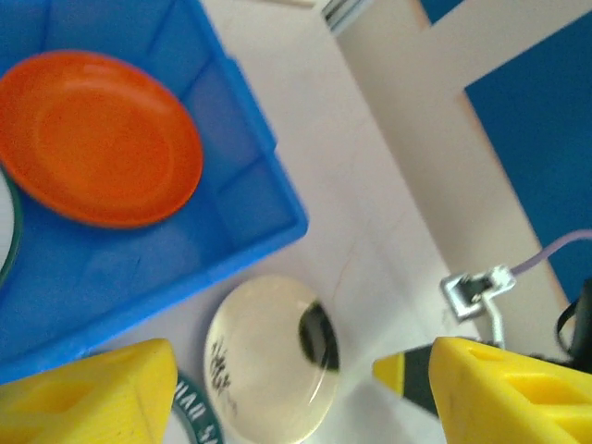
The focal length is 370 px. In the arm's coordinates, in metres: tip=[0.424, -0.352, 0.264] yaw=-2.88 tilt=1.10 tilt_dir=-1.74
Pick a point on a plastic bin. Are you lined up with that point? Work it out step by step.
Plastic bin: at (83, 282)
Going straight down, the gripper lands at: (98, 395)
Offset right in the picture ≈ -0.029 m
Offset up in the picture ≈ 0.074 m
Picture right, in the arm's axes = (cos(yaw), sin(yaw)) = (cos(-2.88), sin(-2.88)) = (-0.966, -0.259)
Picture up, in the arm's axes = (-sin(yaw), cos(yaw)) = (0.259, -0.966)
Move = offset right × picture right + offset up × picture up = -0.029 × (-0.966, -0.259) + 0.074 × (0.259, -0.966) = (0.047, -0.064) m
New position = tip + move = (0.424, -0.352) + (0.047, -0.064) = (0.471, -0.416) m
Distance to move = √(0.047² + (-0.064)²) = 0.079 m
Lined up (within 0.02 m)? 0.079 ≥ 0.02, so no
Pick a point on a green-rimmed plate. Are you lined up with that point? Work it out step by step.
Green-rimmed plate: at (11, 213)
Going straight down, the gripper lands at: (98, 395)
Offset right in the picture ≈ -0.083 m
Offset up in the picture ≈ 0.104 m
Picture right, in the arm's axes = (cos(yaw), sin(yaw)) = (cos(-2.88), sin(-2.88)) = (-0.966, -0.259)
Picture up, in the arm's axes = (-sin(yaw), cos(yaw)) = (0.259, -0.966)
Move = offset right × picture right + offset up × picture up = -0.083 × (-0.966, -0.259) + 0.104 × (0.259, -0.966) = (0.107, -0.079) m
New position = tip + move = (0.424, -0.352) + (0.107, -0.079) = (0.531, -0.431) m
Distance to move = √(0.107² + (-0.079)²) = 0.133 m
Lined up (within 0.02 m)? 0.133 ≥ 0.02, so no
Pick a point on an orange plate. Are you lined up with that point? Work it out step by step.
Orange plate: at (99, 142)
Going straight down, the gripper lands at: (98, 395)
Offset right in the picture ≈ -0.048 m
Offset up in the picture ≈ 0.180 m
Picture right, in the arm's axes = (cos(yaw), sin(yaw)) = (cos(-2.88), sin(-2.88)) = (-0.966, -0.259)
Picture up, in the arm's axes = (-sin(yaw), cos(yaw)) = (0.259, -0.966)
Move = offset right × picture right + offset up × picture up = -0.048 × (-0.966, -0.259) + 0.180 × (0.259, -0.966) = (0.093, -0.161) m
New position = tip + move = (0.424, -0.352) + (0.093, -0.161) = (0.517, -0.513) m
Distance to move = √(0.093² + (-0.161)²) = 0.186 m
Lined up (within 0.02 m)? 0.186 ≥ 0.02, so no
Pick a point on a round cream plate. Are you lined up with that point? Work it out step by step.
Round cream plate: at (270, 356)
Going straight down, the gripper lands at: (98, 395)
Offset right in the picture ≈ 0.143 m
Offset up in the picture ≈ 0.037 m
Picture right, in the arm's axes = (cos(yaw), sin(yaw)) = (cos(-2.88), sin(-2.88)) = (-0.966, -0.259)
Picture up, in the arm's axes = (-sin(yaw), cos(yaw)) = (0.259, -0.966)
Move = offset right × picture right + offset up × picture up = 0.143 × (-0.966, -0.259) + 0.037 × (0.259, -0.966) = (-0.129, -0.073) m
New position = tip + move = (0.424, -0.352) + (-0.129, -0.073) = (0.295, -0.425) m
Distance to move = √((-0.129)² + (-0.073)²) = 0.148 m
Lined up (within 0.02 m)? 0.148 ≥ 0.02, so no
